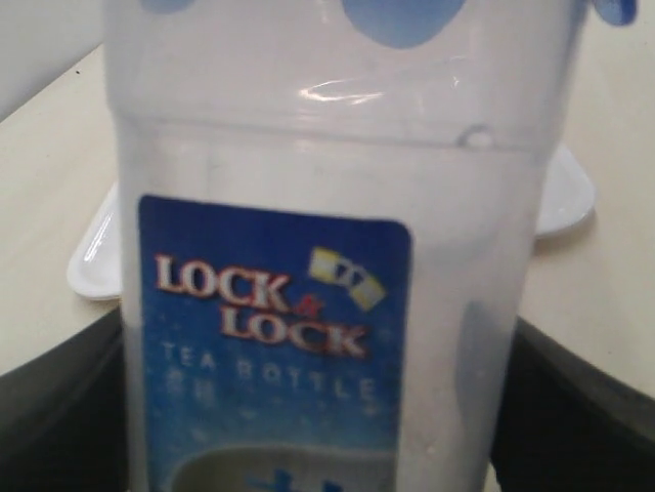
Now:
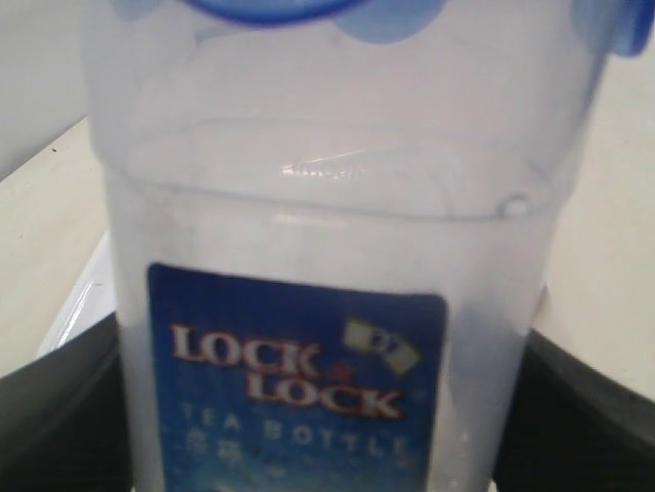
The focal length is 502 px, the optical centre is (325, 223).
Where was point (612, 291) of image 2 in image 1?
out of view
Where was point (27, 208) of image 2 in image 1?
[49, 133]
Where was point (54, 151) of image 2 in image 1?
[78, 73]
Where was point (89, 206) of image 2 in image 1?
[112, 133]
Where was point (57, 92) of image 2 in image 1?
[77, 14]
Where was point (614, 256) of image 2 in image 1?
out of view
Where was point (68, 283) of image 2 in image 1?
[92, 208]
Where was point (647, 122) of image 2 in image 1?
out of view
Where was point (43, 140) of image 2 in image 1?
[64, 65]
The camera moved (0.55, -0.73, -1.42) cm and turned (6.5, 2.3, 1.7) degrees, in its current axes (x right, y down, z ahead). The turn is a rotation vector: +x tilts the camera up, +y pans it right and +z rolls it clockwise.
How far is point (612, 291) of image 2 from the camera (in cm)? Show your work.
Match in image 1: out of view, so can't triangulate
Depth: about 24.3 cm
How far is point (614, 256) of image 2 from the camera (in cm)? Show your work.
Match in image 1: out of view, so can't triangulate
Depth: about 26.2 cm
